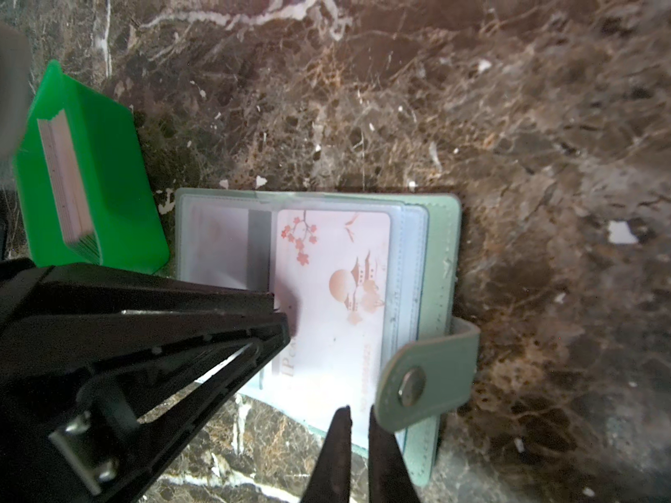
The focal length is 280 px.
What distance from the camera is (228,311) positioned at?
0.13 m

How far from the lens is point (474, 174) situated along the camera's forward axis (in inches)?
3.94

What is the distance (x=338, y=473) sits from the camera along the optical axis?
6.5 centimetres

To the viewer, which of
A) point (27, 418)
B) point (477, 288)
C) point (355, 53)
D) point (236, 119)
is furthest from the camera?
point (236, 119)

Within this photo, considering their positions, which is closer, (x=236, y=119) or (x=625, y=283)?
(x=625, y=283)

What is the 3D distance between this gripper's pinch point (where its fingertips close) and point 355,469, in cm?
5.2

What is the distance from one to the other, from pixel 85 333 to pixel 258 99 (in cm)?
12.3

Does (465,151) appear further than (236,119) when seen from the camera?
No

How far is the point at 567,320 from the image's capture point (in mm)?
85

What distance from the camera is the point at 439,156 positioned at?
0.350ft

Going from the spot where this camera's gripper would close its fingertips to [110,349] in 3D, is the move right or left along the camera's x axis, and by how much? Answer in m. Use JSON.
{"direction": "left", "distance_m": 0.069}

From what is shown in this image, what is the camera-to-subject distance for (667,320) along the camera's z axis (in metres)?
0.07

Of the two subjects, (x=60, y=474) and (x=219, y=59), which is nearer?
(x=60, y=474)

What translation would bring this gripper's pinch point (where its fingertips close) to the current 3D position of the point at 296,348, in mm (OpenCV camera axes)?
(-24, -11, 40)

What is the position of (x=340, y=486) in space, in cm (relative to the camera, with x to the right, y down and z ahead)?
(0.1, 5.1, 6.4)

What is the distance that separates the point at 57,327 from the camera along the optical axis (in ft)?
0.28

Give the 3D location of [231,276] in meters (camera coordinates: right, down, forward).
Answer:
(-0.053, 0.013, 0.153)

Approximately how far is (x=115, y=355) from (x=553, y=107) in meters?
0.15

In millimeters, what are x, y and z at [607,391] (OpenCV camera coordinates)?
(85, 41, 79)

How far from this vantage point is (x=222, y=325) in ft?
0.34

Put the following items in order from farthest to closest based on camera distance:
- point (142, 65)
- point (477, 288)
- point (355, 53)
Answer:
point (142, 65) → point (355, 53) → point (477, 288)

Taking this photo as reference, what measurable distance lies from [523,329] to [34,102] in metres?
0.31

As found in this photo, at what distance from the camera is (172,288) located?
0.12 metres

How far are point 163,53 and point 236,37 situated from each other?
70mm

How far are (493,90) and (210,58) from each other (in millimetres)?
159

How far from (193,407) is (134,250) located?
11.0 cm

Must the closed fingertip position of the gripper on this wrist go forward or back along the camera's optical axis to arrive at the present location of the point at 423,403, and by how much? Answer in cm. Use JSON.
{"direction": "back", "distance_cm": 1.9}
